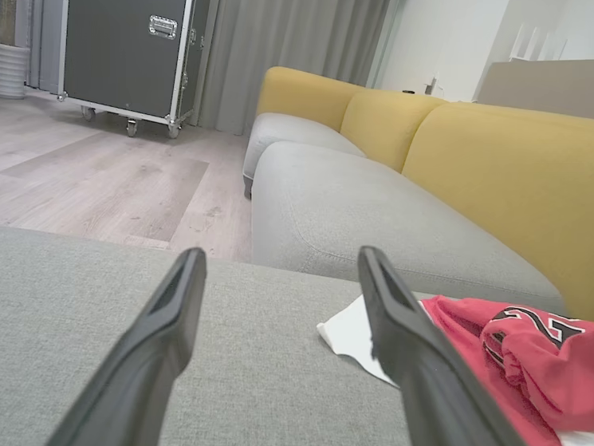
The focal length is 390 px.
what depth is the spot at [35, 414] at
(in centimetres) 19.9 centimetres from the camera.
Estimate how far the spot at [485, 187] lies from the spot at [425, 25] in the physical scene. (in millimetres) It's about 1890 millimetres.
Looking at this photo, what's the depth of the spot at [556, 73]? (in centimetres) 142.0 centimetres.
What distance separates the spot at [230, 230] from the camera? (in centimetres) It's 146.9 centimetres away.
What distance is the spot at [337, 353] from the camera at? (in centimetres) I'd say 31.3 centimetres.
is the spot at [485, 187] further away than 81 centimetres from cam yes
